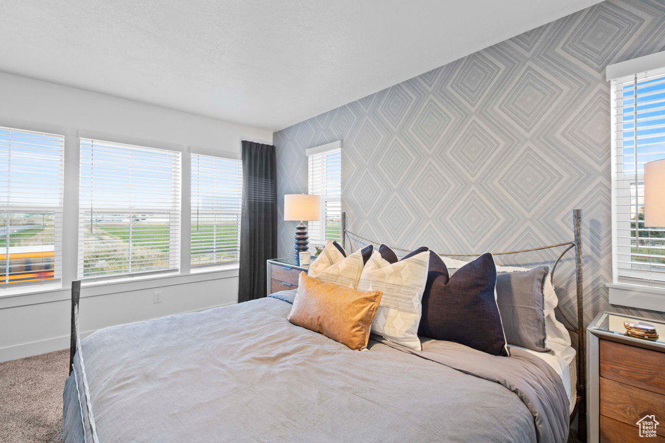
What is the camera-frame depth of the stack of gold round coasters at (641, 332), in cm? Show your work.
Edge pixels: (624, 327), (657, 333)
Physical span across the view: about 14.6 cm
Span in pixels = sqrt((657 - 624)^2 + (333 - 327)^2) = 34 px
Focal length: about 310 px
Depth = focal length * physical span / span in pixels = 310 * 14.6 / 34 = 133.1 cm
